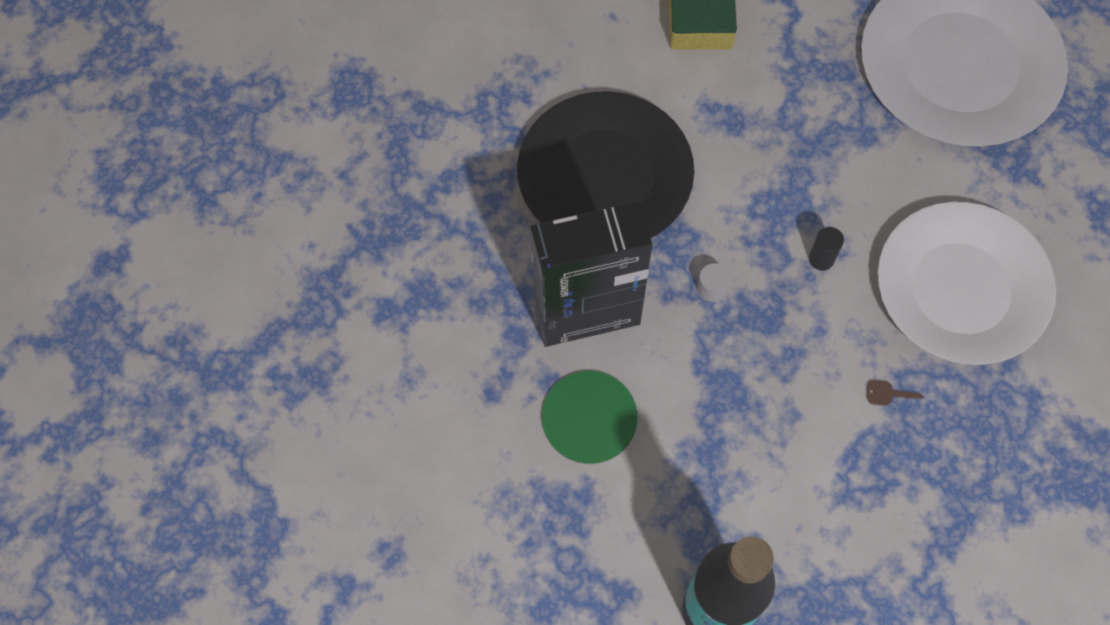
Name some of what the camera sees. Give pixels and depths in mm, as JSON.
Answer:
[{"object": "plate", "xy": [965, 67], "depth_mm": 1327}, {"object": "key", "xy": [886, 393], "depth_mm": 1201}]

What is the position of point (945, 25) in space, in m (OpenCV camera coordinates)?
(0.400, -0.294, 1.345)

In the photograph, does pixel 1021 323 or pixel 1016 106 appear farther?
pixel 1016 106

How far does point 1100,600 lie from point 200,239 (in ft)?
2.897

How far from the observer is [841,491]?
1.171 metres

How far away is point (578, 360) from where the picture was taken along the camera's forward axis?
121.8cm

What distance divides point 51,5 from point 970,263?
965 millimetres

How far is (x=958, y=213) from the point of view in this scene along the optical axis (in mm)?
1252

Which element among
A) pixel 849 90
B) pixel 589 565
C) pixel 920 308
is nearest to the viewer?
pixel 589 565

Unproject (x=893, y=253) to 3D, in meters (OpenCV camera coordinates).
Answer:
(0.319, -0.056, 1.238)

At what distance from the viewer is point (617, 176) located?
4.210ft

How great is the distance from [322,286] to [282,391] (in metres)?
0.109

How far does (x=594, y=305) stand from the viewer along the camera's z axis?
45.43 inches

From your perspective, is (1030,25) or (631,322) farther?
(1030,25)

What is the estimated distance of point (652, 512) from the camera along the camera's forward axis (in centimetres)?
116.5

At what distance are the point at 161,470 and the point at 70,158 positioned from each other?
13.43 inches

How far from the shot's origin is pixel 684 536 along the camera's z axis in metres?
1.156

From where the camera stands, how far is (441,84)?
1328 millimetres
